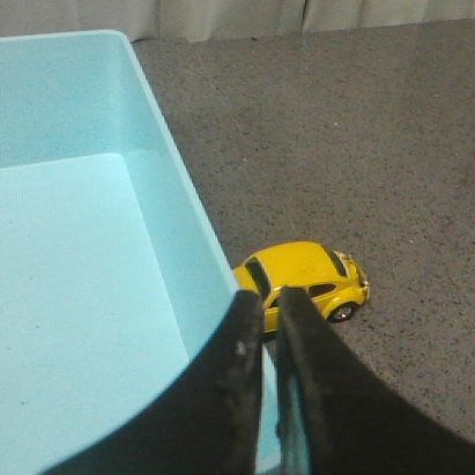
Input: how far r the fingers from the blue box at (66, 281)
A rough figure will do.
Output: 11in
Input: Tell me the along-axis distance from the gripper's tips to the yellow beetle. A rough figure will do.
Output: 8in
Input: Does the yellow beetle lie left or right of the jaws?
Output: right
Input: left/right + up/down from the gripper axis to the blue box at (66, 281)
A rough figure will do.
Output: left 5in; down 4in
